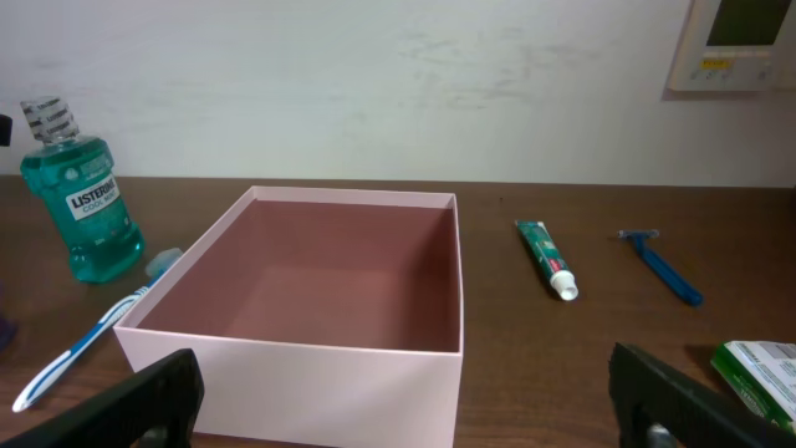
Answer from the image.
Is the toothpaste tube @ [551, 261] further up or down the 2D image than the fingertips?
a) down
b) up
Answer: b
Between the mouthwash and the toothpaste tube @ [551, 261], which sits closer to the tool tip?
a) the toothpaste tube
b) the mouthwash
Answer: a
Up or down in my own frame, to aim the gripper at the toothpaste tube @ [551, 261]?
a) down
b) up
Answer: a
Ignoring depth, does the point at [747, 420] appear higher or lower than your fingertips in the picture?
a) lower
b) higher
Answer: a
